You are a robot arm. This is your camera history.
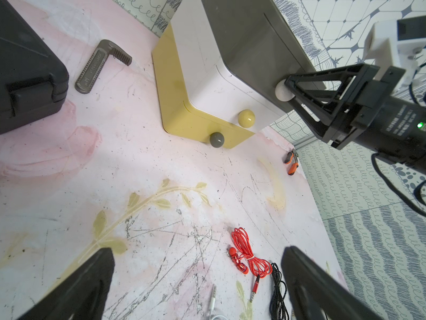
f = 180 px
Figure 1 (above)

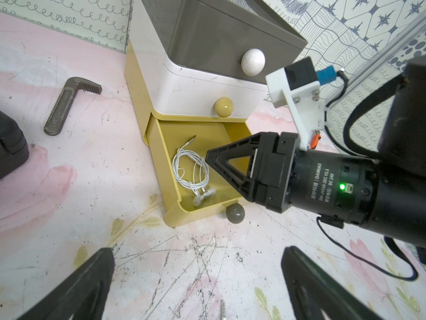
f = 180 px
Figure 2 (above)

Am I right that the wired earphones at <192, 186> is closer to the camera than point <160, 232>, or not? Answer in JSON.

{"value": false}

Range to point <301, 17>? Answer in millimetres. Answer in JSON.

{"value_mm": 497}

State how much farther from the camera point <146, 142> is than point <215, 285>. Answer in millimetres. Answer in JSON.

{"value_mm": 60}

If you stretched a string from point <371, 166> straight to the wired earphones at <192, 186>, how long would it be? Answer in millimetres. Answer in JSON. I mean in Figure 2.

{"value_mm": 209}

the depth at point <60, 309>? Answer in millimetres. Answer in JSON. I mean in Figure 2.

{"value_mm": 57}

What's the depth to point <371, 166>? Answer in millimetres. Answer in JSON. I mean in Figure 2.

{"value_mm": 157}

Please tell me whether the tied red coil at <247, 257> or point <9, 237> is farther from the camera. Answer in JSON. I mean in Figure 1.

{"value": "tied red coil at <247, 257>"}

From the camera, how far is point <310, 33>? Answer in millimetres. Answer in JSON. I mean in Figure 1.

{"value_mm": 505}

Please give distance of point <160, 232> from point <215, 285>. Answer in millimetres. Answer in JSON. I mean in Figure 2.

{"value_mm": 96}

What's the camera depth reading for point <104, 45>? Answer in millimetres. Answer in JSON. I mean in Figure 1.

{"value_mm": 272}

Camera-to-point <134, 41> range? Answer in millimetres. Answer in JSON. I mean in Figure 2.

{"value_mm": 294}

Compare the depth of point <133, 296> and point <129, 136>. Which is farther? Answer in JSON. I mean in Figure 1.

{"value": "point <129, 136>"}

